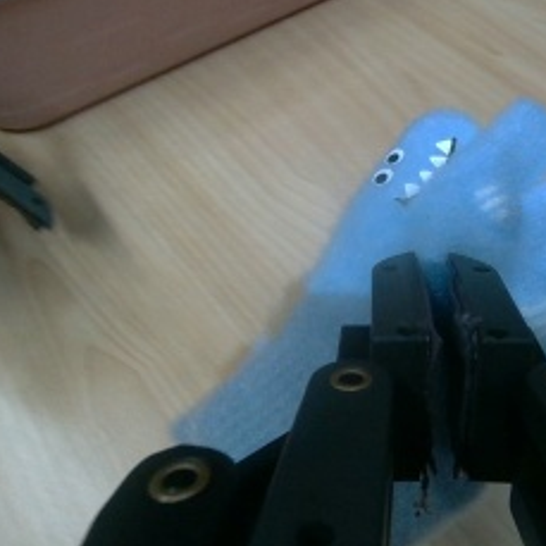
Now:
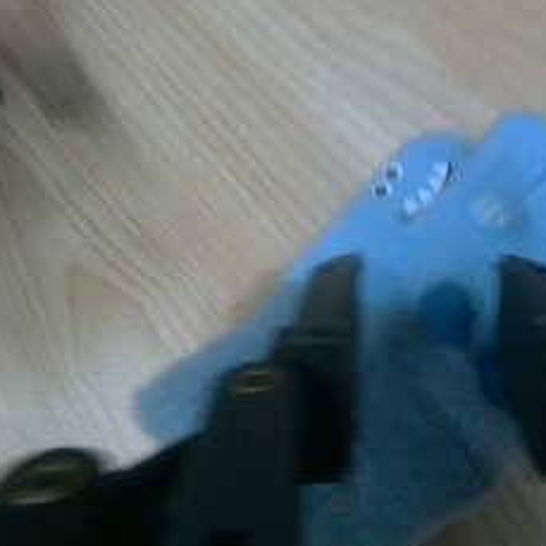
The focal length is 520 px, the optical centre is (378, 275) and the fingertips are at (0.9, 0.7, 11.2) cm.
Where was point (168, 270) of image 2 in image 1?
[159, 351]
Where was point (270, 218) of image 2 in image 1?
[229, 315]
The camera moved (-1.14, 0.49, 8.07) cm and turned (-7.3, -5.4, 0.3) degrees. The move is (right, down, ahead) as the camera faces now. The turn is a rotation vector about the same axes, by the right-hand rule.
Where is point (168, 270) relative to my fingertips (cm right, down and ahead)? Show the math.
Same point in image 1: (159, 351)
Lens distortion: small
Without the rotation = (159, 351) rotated by (7.3, 5.4, -0.3) degrees = (217, 284)
Shift in x = 217 - 168 = 49 px
Pixels from centre = 217 - 378 = -161 px
Depth = (focal length · move right - pixels from centre · move ahead) / shift = (520 · (-1.14) - (-161) · 8.07) / 49 = (-592.8 - (-1299.27)) / 49 = 706.47 / 49 = 14.4 cm
Right of the camera = (x - centre x) · depth / focal length = (168 - 378) · 14.4 / 520 = -5.8 cm
Down from the camera = (y - centre y) · depth / focal length = (270 - 275) · 14.4 / 520 = -0.1 cm
From the fingertips = (right, down, depth) - fingertips = (-5.8, -0.1, 14.4) - (0.9, 0.7, 11.2) = (-6.7, -0.8, 3.2) cm
Between the fingers? no
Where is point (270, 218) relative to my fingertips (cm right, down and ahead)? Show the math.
Same point in image 1: (229, 315)
Lens distortion: small
Without the rotation = (229, 315) rotated by (7.3, 5.4, -0.3) degrees = (281, 249)
Shift in y = 249 - 218 = 31 px
Pixels from centre = 249 - 275 = -26 px
Depth = (focal length · move down - pixels from centre · move ahead) / shift = (520 · 0.49 - (-26) · 8.07) / 31 = (254.8 - (-209.82)) / 31 = 464.62 / 31 = 15.0 cm
Right of the camera = (x - centre x) · depth / focal length = (270 - 378) · 15.0 / 520 = -3.1 cm
Down from the camera = (y - centre y) · depth / focal length = (218 - 275) · 15.0 / 520 = -1.6 cm
From the fingertips = (right, down, depth) - fingertips = (-3.1, -1.6, 15.0) - (0.9, 0.7, 11.2) = (-4.0, -2.3, 3.8) cm
Between the fingers? no
